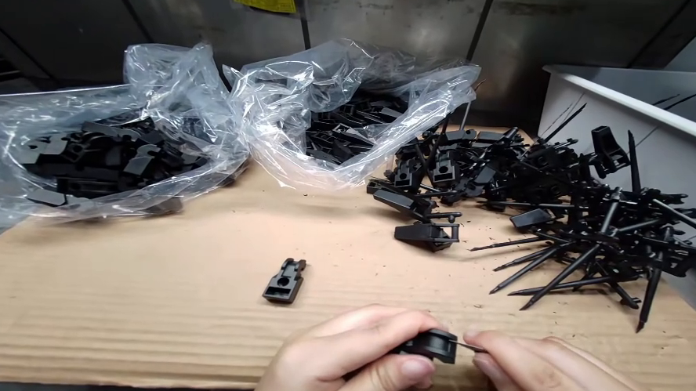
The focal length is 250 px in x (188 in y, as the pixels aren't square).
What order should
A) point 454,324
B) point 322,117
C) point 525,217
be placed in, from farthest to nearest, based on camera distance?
point 322,117, point 525,217, point 454,324

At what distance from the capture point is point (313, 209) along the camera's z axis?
25.5 centimetres

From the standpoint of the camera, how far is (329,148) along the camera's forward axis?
0.334 meters

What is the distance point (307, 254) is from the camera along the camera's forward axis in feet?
0.689

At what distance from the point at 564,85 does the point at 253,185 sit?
458 millimetres

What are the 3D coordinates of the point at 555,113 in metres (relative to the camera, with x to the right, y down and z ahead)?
(0.307, -0.161, 0.344)

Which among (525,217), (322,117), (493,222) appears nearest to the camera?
(525,217)

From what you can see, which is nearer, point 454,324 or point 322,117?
point 454,324

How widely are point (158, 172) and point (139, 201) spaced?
4.7cm

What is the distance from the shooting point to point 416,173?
9.06 inches

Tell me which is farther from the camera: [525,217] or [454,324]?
[525,217]

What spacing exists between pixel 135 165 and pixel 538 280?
36.0cm

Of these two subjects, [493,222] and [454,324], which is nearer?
[454,324]

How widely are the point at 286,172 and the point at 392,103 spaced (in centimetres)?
25.7

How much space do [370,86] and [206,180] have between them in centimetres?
32.8

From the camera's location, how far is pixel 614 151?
0.208 m

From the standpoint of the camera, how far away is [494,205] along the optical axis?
246 mm

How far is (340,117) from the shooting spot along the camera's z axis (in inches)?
14.39

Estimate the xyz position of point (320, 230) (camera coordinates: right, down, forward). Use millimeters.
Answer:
(-24, 43, 231)

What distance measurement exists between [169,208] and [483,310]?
289mm

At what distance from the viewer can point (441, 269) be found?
0.191 m

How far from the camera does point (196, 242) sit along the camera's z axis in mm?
225

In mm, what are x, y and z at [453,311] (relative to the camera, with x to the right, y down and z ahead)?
(75, 109, 163)
